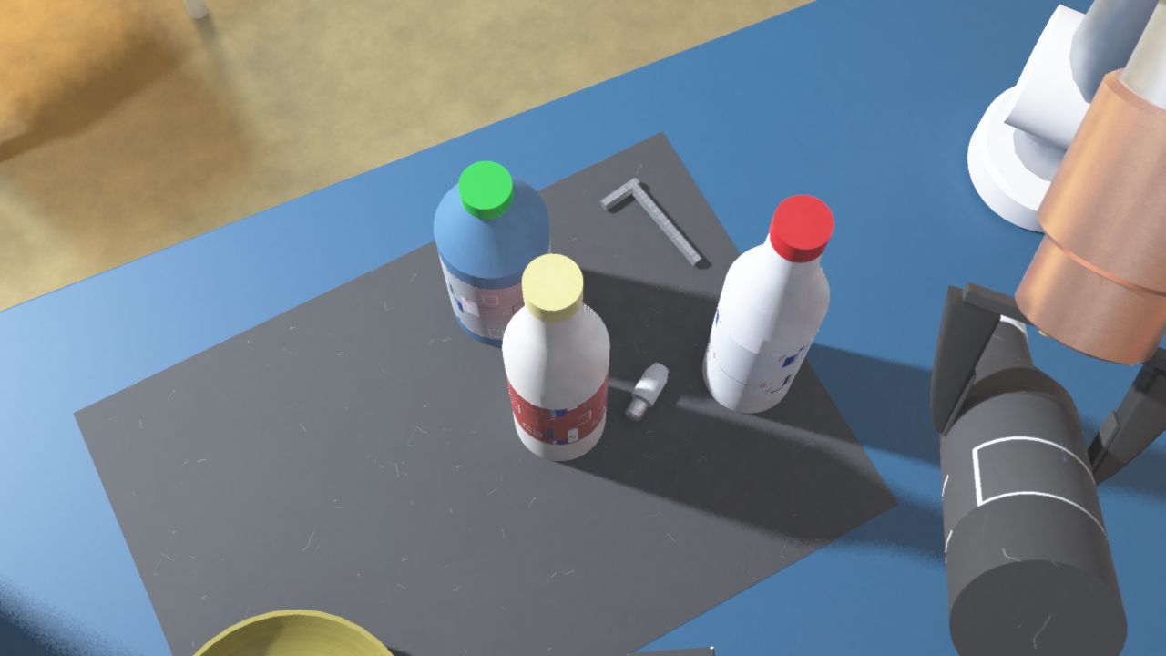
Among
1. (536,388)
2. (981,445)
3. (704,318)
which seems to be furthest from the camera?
(704,318)

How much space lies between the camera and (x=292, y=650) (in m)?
0.77

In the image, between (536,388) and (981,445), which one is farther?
(536,388)

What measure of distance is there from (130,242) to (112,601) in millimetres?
1053

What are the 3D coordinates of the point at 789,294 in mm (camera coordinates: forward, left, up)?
(678, -110, 18)

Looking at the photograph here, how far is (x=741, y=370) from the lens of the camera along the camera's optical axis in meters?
0.77

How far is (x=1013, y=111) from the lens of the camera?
2.611ft

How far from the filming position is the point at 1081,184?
0.47 metres

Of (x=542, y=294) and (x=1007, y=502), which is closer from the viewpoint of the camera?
(x=1007, y=502)

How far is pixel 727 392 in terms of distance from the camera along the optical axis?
0.81m

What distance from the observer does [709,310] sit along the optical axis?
0.86 metres

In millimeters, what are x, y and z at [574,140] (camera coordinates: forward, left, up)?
(909, 6, 134)

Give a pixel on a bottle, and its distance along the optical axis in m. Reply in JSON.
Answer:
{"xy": [770, 310], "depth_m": 0.690}

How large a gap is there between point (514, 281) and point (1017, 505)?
1.187 feet

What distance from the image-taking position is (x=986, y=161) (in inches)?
34.14

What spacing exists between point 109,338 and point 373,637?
283 millimetres

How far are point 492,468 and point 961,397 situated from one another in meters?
0.37

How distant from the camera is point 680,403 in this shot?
0.84 meters
